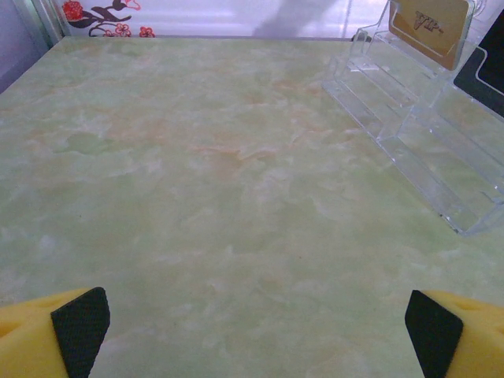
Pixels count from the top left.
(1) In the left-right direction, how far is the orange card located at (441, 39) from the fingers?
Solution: Roughly 146 millimeters right.
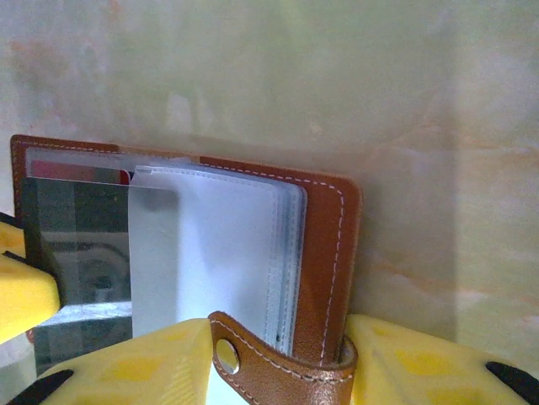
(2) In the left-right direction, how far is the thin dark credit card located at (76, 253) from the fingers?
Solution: Roughly 70 millimeters left.
